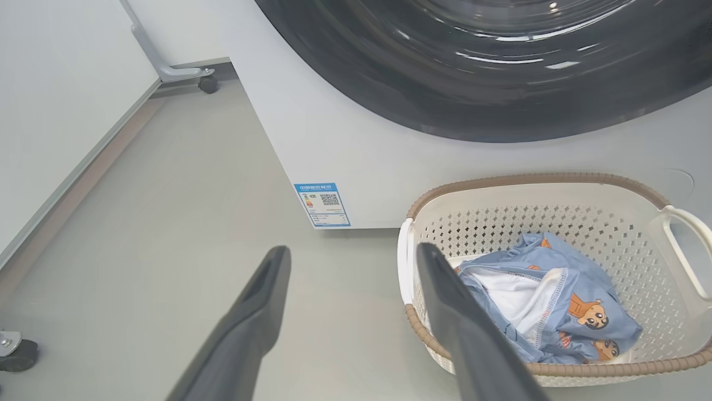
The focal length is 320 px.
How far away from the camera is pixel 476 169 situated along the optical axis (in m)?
0.399

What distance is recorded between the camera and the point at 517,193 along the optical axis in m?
0.393

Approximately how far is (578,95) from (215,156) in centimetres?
71.2

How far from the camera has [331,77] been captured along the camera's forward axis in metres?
0.286

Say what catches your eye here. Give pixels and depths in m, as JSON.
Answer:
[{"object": "clothes", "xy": [544, 301], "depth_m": 0.320}, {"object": "blue label", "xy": [321, 204], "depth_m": 0.494}, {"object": "basket", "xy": [538, 180], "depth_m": 0.379}, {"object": "washing machine door", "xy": [453, 84], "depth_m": 0.287}, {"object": "white panel", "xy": [4, 130], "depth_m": 0.608}]

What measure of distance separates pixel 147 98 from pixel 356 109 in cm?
90.2

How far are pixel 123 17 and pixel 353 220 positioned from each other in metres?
0.899

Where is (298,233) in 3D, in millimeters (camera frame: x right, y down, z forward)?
(-102, 59, 570)

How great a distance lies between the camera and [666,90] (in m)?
0.260

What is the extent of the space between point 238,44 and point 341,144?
0.510 ft

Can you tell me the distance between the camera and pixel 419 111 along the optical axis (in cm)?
30.6

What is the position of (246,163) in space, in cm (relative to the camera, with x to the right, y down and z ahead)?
(-24.7, -8.4, 72.0)

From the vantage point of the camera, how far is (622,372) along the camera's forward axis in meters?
0.253

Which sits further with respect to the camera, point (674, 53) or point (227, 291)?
point (227, 291)

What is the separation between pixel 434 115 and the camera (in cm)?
30.9

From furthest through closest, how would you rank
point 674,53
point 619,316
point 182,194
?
point 182,194
point 619,316
point 674,53

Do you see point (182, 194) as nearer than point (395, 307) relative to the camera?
No

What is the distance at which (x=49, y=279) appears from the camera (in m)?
0.606
